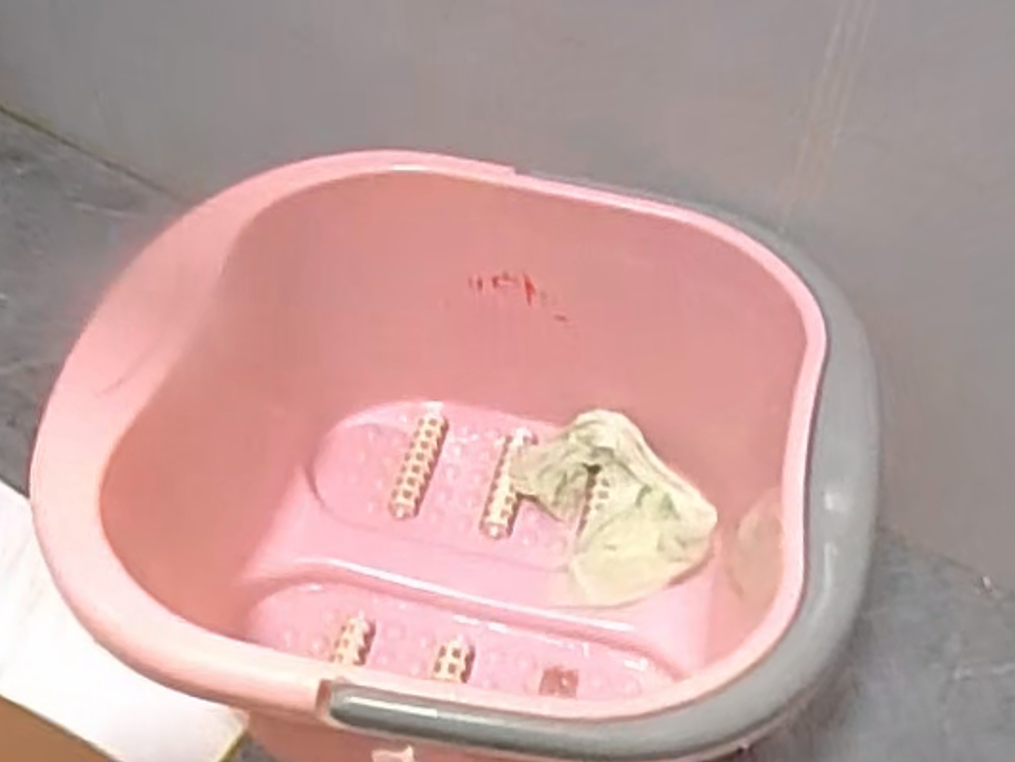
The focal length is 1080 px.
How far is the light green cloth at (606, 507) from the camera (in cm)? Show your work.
Edge pixels: (579, 414), (666, 587)
Physical size ≈ 12.3 cm
Apparent size = √((666 - 579)² + (587 - 414)²) = 194 px
Distance = focal length × physical size / apparent size = 1080 × 12.3 / 194 = 68.5 cm
